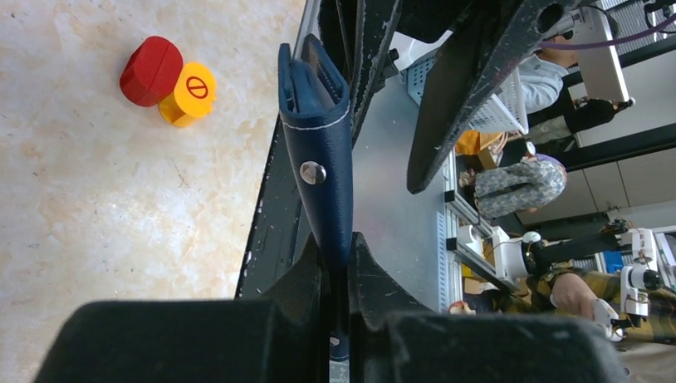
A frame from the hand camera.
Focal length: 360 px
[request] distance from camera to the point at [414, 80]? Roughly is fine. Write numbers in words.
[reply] Eighty-six centimetres
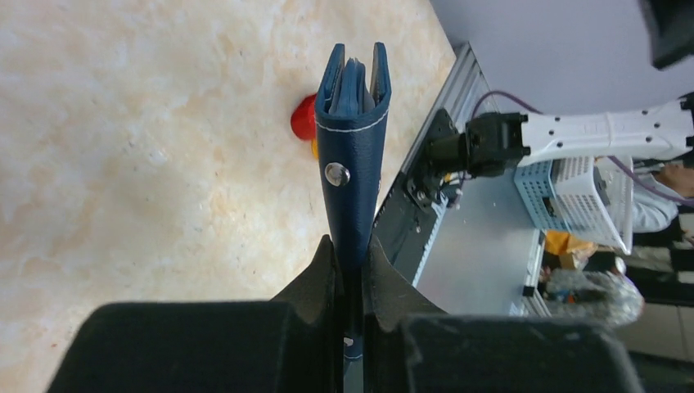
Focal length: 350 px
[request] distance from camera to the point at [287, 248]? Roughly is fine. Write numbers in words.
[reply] Thirty-eight centimetres
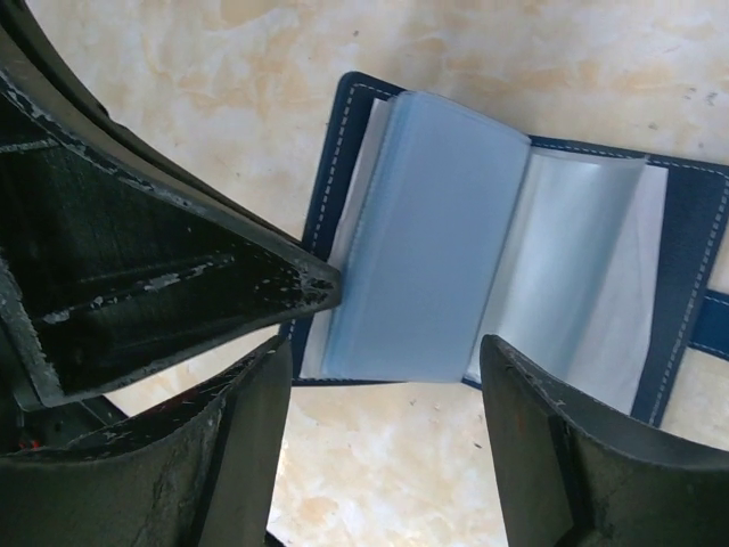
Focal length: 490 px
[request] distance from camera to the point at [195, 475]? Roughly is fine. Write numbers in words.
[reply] Eight centimetres
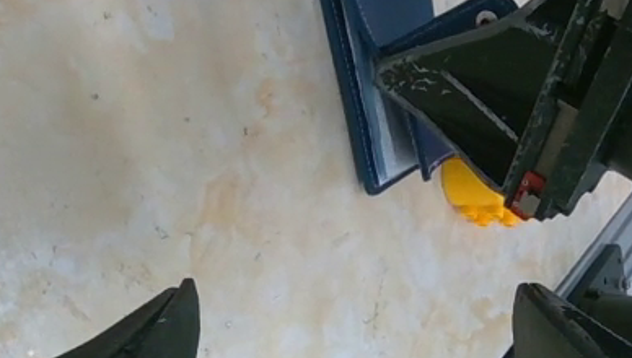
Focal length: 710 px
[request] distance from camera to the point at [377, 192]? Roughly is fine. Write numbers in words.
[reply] Thirty-three centimetres
